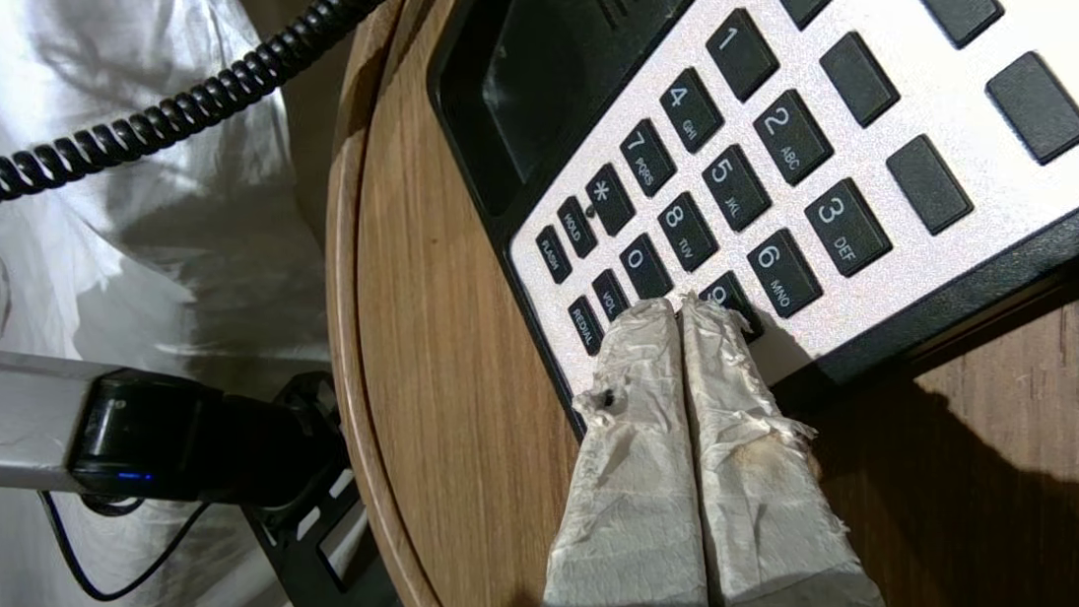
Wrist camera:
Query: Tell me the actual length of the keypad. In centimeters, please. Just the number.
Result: 1.6
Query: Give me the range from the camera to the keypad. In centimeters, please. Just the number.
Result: 12.7
